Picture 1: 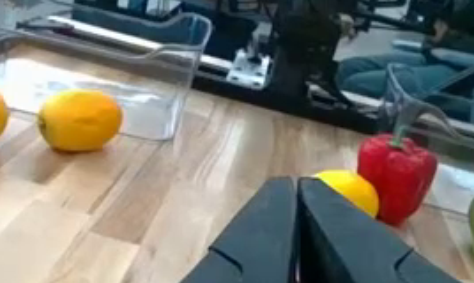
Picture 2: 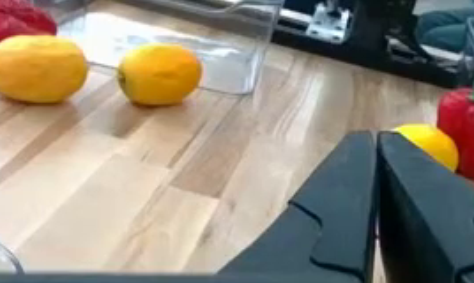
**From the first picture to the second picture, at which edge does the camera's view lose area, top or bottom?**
Top.

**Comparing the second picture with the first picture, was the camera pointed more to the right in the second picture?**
No.

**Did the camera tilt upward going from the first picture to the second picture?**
No.

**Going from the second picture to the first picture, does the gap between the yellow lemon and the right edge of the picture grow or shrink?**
Grow.

